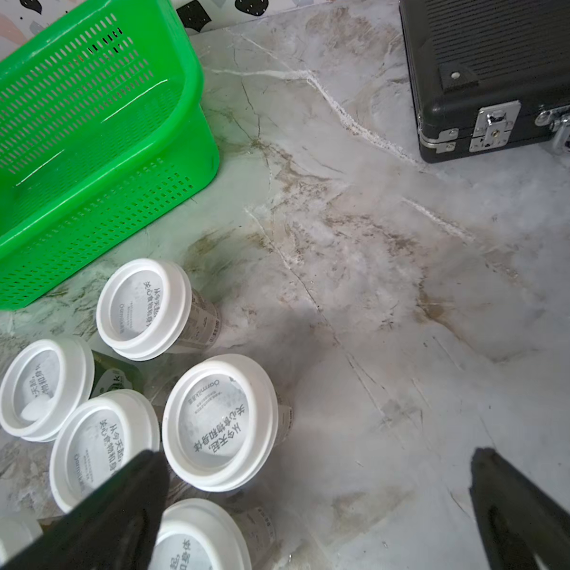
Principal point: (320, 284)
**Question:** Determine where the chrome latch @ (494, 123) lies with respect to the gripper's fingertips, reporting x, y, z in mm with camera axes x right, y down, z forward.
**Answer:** (128, -159, 139)

